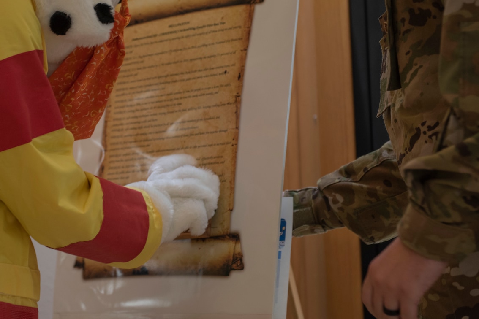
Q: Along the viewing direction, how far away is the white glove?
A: Close to 181 centimeters.
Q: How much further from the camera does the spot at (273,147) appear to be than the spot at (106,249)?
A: The spot at (273,147) sits 43 centimeters further back.
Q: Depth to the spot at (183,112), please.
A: Its depth is about 211 centimeters.
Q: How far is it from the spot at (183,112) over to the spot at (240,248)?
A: 35 centimeters or so.
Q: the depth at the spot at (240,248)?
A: It's about 195 centimeters away.
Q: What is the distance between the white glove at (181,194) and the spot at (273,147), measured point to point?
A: approx 27 centimeters
